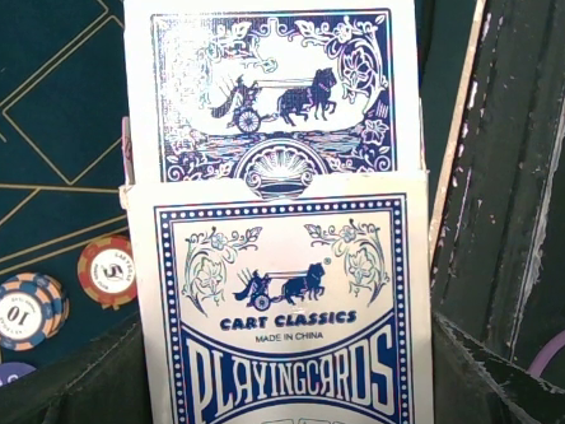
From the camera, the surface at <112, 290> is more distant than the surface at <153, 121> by 20.7 cm.
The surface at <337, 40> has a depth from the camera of 11.8 cm.
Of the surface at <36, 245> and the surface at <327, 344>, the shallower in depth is the surface at <327, 344>.
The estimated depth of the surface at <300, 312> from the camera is 11.8 cm.
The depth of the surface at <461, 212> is 34.5 cm.
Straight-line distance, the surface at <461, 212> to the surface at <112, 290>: 22.0 cm.
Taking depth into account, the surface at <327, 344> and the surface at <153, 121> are 6.1 cm apart.
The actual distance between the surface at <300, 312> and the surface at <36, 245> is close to 26.9 cm.
